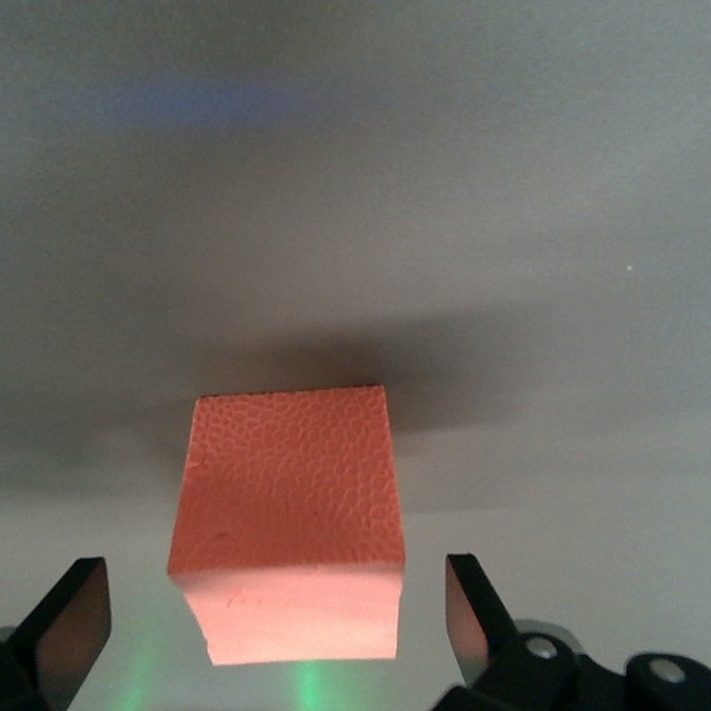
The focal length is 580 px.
Measured left/right from the fingertips, the orange block at column 288, row 559 sits 0.003 metres right.
The camera's distance to the orange block at column 288, row 559 comes out to 0.147 metres.
The end-effector-frame vertical offset from the gripper line to the orange block at column 288, row 559 comes out to 0.010 metres up.
